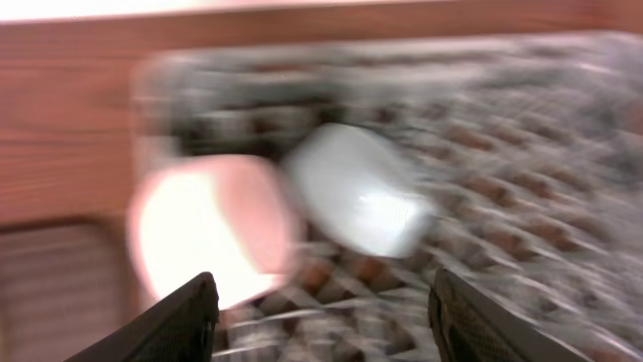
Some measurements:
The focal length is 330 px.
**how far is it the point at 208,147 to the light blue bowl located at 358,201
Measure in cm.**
about 17.1 centimetres

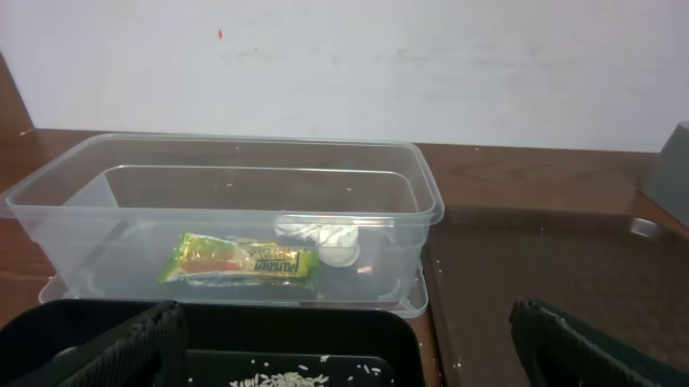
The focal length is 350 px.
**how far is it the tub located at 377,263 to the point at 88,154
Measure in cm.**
about 28.0 centimetres

